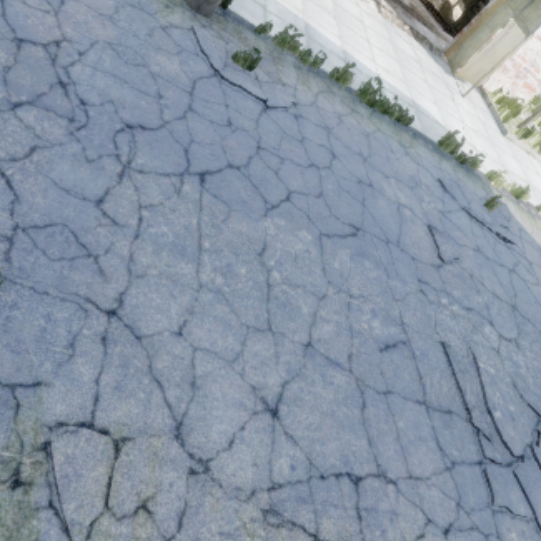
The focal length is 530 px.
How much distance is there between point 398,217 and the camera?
8.04 m

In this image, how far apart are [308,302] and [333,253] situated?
100 cm

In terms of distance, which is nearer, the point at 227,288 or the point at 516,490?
the point at 227,288

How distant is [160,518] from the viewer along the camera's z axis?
12.2 feet

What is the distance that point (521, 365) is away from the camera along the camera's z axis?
25.3 ft

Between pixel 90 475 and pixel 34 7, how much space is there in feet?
16.4

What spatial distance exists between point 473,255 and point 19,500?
7518 mm

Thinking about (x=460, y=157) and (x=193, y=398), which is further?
(x=460, y=157)

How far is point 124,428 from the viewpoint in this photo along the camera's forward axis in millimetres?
3881

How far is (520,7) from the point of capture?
13.2 meters

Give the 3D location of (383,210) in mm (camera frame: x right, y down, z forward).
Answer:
(1688, -927, 7884)

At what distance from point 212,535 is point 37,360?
1671 millimetres

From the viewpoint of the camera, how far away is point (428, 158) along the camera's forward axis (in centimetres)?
1014

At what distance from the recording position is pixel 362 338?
5.95m

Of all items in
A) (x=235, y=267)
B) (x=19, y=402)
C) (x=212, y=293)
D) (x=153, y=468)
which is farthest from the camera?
(x=235, y=267)

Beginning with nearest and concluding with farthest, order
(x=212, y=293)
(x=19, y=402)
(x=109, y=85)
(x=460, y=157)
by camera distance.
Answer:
(x=19, y=402), (x=212, y=293), (x=109, y=85), (x=460, y=157)

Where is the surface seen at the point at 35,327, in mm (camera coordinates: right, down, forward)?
(-1666, 378, 3872)

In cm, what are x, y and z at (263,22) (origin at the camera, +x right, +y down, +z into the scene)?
(-12, -454, 921)

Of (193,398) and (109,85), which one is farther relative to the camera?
(109,85)

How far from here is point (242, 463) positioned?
4.29 metres

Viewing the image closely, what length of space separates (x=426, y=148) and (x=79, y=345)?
27.5 ft

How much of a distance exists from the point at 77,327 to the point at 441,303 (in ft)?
16.5

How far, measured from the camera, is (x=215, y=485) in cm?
405
